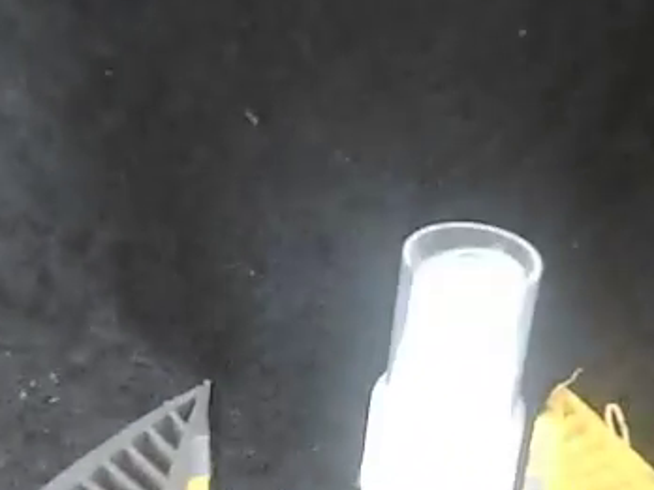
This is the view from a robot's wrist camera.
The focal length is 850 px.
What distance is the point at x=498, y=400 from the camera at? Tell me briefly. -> Close to 11.6 centimetres.
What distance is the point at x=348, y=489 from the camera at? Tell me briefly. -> Close to 14.4 centimetres.
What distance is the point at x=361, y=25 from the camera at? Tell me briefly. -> Close to 10.0 centimetres.
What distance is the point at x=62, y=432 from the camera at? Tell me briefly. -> Close to 12.8 centimetres.
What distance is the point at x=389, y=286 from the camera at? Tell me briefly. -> Close to 12.1 centimetres.
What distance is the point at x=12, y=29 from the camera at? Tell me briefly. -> Close to 9.5 centimetres.
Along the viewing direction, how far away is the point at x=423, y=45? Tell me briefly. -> Roughly 10.3 centimetres.
